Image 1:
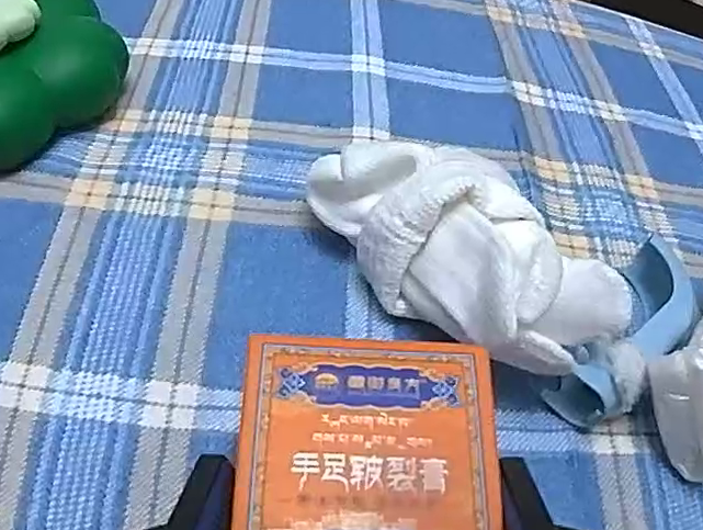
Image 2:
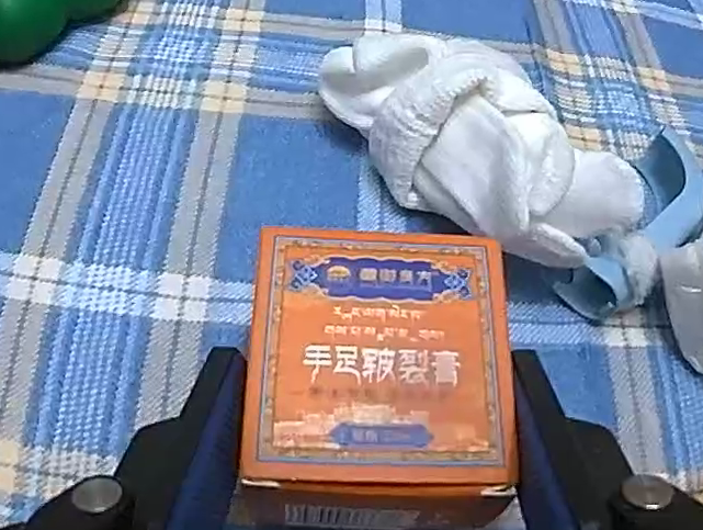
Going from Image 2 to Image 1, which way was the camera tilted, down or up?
up
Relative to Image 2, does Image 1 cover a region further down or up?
up
